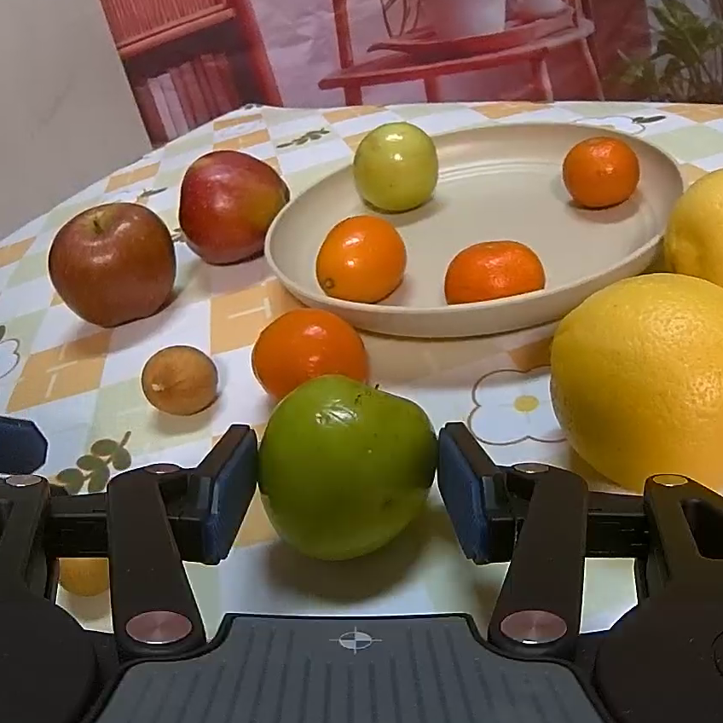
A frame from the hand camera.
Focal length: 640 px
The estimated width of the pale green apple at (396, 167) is 0.05 meters.
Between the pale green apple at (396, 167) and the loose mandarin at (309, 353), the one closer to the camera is the loose mandarin.
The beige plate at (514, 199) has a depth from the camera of 0.33 meters.
